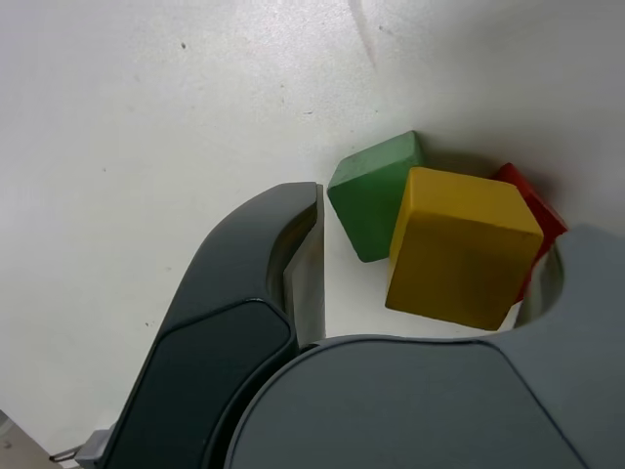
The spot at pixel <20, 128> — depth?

It's about 23 cm away.

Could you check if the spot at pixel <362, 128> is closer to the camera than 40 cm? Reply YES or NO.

YES

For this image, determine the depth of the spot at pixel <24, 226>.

It's about 27 cm away.

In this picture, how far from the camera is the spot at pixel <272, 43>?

17 cm or so.

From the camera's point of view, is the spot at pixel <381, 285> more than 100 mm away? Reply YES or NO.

YES

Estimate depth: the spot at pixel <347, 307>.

24 cm from the camera.

